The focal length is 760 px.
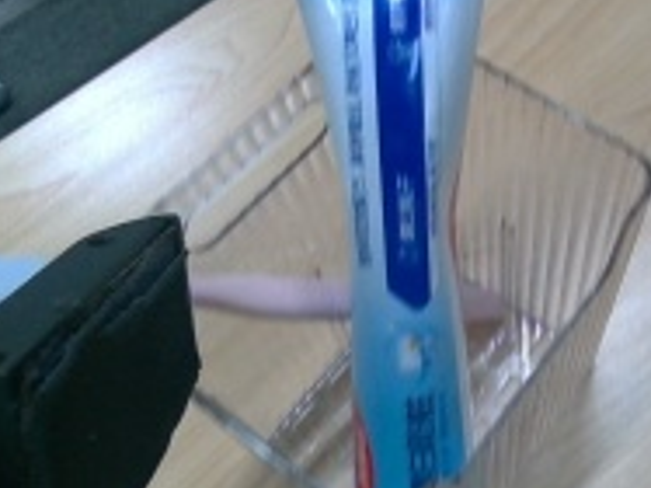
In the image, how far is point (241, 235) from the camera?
0.221 m

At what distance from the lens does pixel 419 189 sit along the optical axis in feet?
0.581

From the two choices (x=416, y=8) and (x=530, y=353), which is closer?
(x=416, y=8)

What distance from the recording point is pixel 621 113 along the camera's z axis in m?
0.316

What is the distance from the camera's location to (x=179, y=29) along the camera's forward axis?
40.4 cm

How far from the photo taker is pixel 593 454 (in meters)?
0.241

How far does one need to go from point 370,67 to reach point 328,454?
14.2 cm

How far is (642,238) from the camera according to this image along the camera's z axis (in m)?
0.280

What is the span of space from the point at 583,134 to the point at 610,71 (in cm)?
16.8

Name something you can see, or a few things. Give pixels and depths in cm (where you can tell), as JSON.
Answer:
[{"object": "pink toothbrush", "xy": [234, 301], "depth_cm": 20.4}, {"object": "clear ribbed plastic tub", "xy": [548, 224]}]

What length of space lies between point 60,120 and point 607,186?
0.280 m

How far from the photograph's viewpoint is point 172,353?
9.6cm

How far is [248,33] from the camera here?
39.3cm

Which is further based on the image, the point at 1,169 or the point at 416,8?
the point at 1,169

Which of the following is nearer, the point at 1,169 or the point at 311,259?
the point at 311,259

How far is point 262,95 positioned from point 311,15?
0.187 m

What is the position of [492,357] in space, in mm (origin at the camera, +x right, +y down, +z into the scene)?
(61, 41, 267)

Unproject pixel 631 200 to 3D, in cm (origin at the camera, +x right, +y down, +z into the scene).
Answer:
(7.9, -1.1, 18.5)
